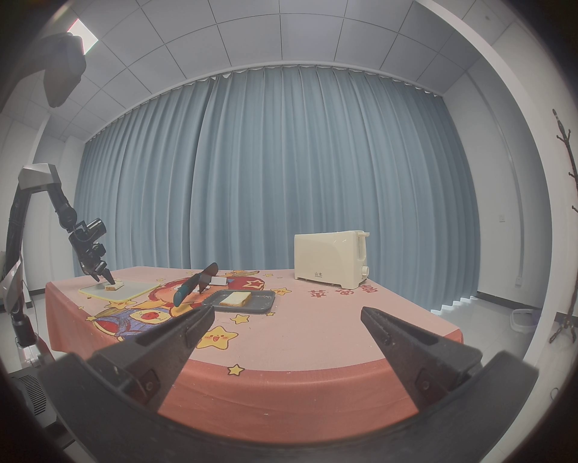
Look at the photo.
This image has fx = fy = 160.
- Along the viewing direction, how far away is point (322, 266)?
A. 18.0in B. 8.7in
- A
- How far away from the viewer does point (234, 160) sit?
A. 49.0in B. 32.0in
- A
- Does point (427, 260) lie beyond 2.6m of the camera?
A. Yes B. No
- B
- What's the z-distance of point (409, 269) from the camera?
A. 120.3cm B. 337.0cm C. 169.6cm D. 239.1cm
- A
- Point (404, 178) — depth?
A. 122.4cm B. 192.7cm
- A
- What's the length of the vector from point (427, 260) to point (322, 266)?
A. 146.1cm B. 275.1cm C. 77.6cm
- A
